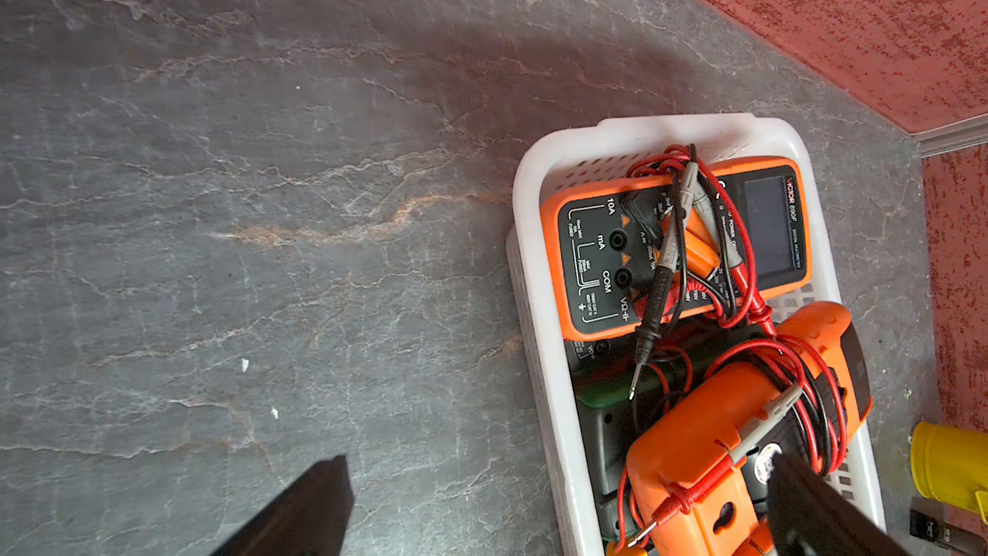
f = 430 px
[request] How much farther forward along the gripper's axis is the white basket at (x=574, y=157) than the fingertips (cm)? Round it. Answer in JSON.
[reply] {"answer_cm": 16}
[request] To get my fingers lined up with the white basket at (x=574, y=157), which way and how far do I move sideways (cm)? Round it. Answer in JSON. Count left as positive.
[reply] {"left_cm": -1}
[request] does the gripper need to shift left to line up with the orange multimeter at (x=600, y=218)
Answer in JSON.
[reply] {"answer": false}
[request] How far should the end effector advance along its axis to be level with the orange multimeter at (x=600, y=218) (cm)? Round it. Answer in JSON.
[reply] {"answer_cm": 14}
